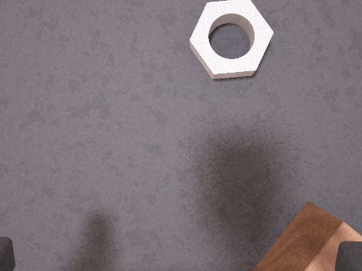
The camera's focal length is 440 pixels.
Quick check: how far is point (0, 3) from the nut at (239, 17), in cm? I'd say 11.6 cm.
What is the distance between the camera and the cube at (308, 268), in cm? That's 15.7 cm.
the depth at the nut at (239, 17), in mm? It's 197 mm away.
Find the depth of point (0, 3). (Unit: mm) Depth: 214 mm.
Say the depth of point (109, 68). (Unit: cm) 21.1 cm or so.
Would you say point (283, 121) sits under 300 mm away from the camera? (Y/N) Y.
